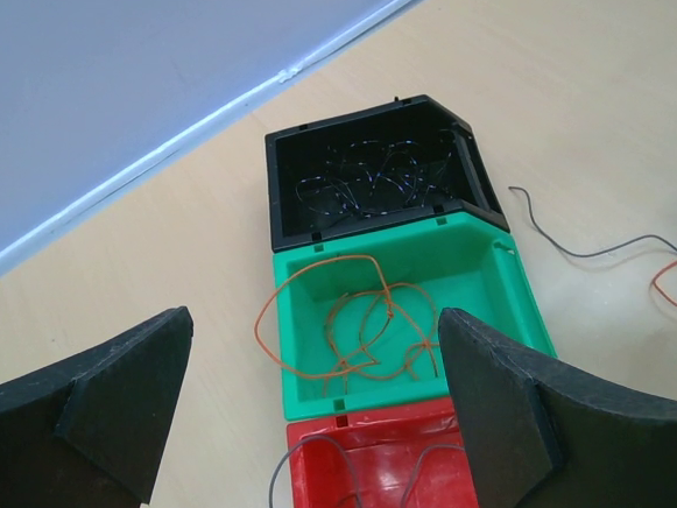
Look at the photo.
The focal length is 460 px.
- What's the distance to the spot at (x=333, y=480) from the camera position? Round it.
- around 30cm
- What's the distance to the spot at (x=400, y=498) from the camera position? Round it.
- around 30cm
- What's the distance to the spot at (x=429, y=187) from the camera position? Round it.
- around 42cm
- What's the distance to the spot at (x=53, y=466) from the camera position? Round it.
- around 8cm
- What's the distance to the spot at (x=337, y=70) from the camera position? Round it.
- around 53cm
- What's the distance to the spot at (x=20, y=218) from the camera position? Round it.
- around 48cm
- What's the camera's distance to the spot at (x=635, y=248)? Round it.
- around 36cm
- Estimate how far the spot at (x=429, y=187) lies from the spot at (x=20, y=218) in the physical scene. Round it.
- around 43cm
